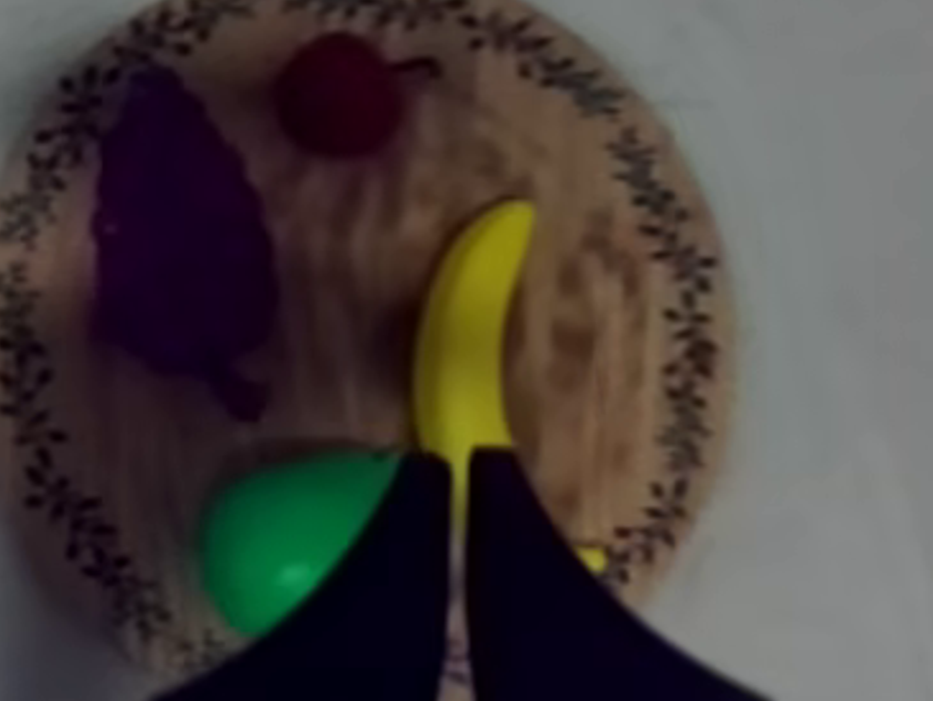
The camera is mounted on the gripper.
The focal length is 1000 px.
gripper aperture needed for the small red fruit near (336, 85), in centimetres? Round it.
5 centimetres

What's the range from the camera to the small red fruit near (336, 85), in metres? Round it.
0.36 metres

